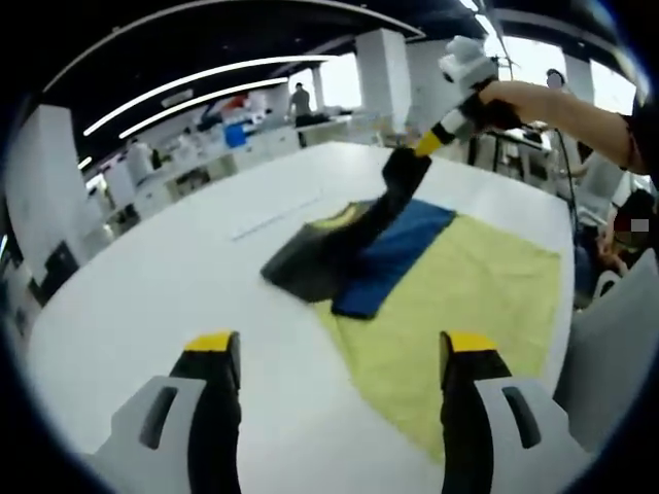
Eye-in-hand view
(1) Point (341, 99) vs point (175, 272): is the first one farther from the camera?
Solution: yep
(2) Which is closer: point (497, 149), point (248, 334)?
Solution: point (248, 334)
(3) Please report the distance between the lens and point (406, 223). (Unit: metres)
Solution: 0.38 m
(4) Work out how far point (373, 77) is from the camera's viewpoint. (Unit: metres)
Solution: 3.53 m
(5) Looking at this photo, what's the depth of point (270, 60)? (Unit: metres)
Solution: 3.62 m
